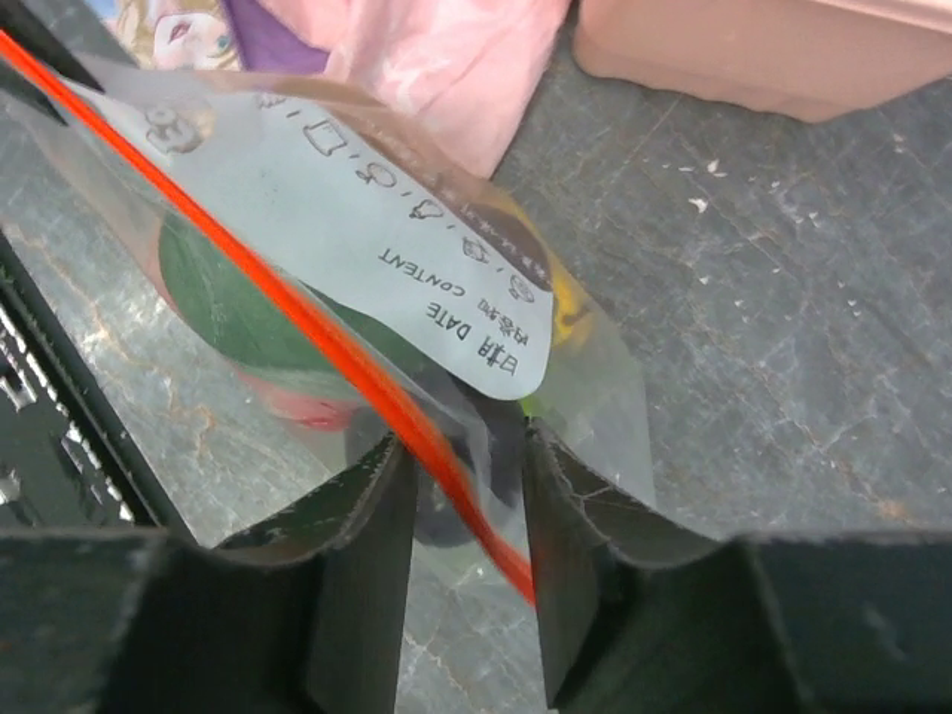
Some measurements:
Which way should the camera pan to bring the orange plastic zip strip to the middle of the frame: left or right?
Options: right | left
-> left
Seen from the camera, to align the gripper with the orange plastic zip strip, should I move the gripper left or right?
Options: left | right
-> left
